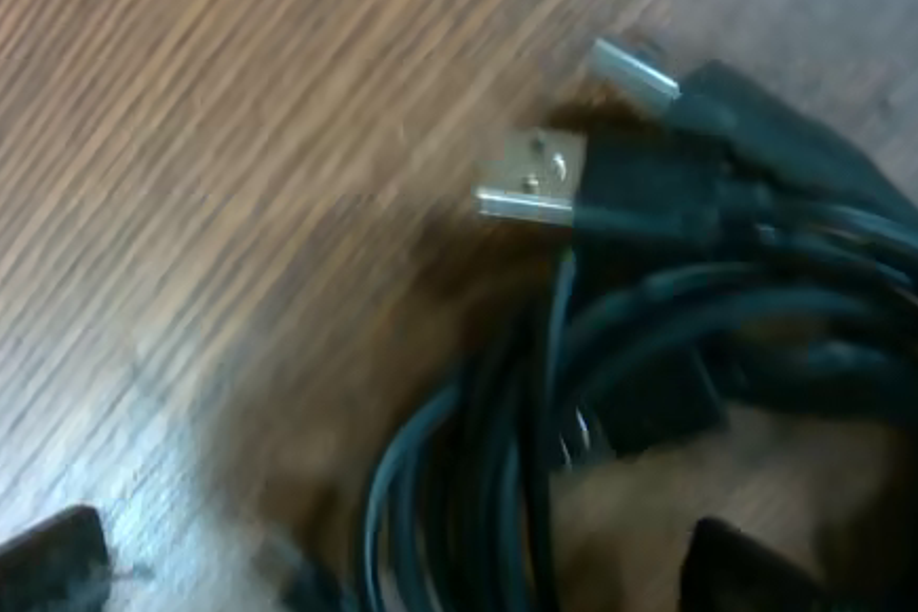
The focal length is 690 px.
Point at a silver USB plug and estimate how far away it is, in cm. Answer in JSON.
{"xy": [532, 176], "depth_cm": 10.8}
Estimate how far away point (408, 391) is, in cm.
11.2
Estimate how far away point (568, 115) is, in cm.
10.7
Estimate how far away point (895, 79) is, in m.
0.103
